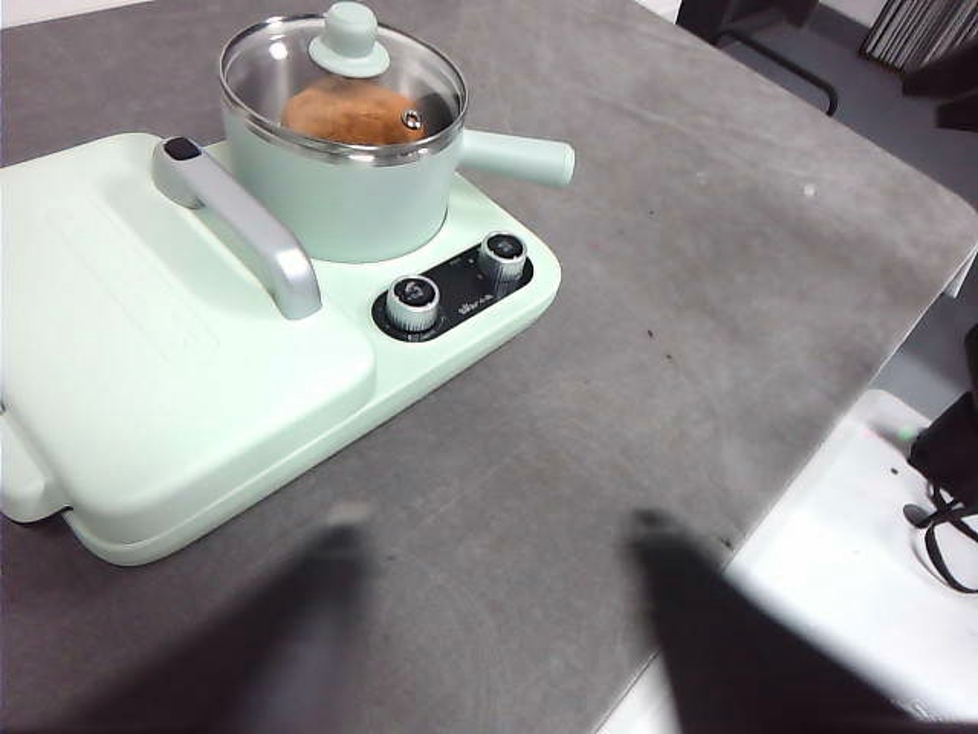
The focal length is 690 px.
Compared with the jaws, the curved chrome handle near (191, 179) is off to the left.
Compared with the jaws, the lid near (333, 83) is off to the left.
Compared with the jaws, the stubby rounded side handle near (531, 159) is off to the right.
Looking through the camera, the curved chrome handle near (191, 179) is about 39.1cm away.
Measured along the approach axis, the fingertips are short of the lid near (333, 83) by 36.7cm.
Viewed through the wrist-mounted camera, the lid near (333, 83) is displaced vertically from the gripper's boresight by 8.5cm up.
In the gripper's forward direction, the gap from the tips to the stubby rounded side handle near (531, 159) measures 40.5cm.
